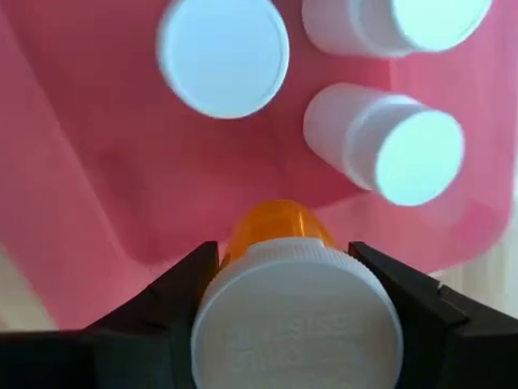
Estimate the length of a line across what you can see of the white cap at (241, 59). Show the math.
Real span ≈ 3.7 cm
Edge pixels: (159, 59), (288, 59)
Apparent span = 288 - 159 = 129 px
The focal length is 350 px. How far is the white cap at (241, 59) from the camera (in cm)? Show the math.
Depth = focal length × real span / apparent span = 350 × 3.7 / 129 = 10.0 cm
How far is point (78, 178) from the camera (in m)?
0.172
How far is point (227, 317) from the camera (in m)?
0.070
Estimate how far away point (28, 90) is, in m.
0.153
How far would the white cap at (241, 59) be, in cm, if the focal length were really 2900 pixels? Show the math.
Depth = focal length × real span / apparent span = 2900 × 3.7 / 129 = 83.2 cm
